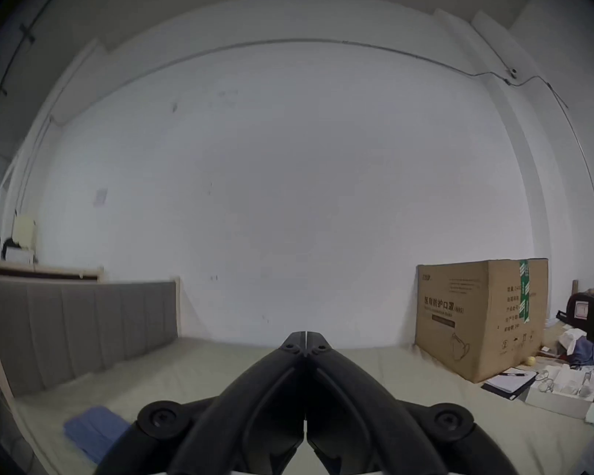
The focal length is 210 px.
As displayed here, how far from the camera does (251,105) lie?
1404 millimetres

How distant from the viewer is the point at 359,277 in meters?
1.168

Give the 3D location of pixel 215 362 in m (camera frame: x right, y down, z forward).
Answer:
(-0.391, 0.586, 0.822)

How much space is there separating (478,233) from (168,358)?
6.884 feet

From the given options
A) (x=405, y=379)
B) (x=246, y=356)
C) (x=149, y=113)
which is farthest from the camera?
(x=149, y=113)

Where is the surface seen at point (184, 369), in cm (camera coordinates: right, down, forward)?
(-49.7, 56.5, 70.2)

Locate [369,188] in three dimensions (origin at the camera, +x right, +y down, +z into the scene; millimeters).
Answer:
(457, -312, 1248)

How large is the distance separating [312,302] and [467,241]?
1.175m

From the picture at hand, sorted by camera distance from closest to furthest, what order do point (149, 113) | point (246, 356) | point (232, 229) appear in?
point (246, 356)
point (232, 229)
point (149, 113)

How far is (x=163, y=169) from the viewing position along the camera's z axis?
1.359 meters

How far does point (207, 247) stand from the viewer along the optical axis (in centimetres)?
124.4

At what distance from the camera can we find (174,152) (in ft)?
4.517

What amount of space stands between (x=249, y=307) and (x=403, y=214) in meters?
1.115

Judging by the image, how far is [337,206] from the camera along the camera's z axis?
1.241 meters

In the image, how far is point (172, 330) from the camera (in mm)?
1053

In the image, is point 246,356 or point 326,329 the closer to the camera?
point 246,356

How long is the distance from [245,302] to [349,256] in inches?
26.54

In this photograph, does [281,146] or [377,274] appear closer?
[377,274]

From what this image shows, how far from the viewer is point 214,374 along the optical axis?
27.98 inches

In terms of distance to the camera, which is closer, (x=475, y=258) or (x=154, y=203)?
(x=475, y=258)

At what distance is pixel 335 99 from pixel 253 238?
47.93 inches

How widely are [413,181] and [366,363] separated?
1165 millimetres

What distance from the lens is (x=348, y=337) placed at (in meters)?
1.111
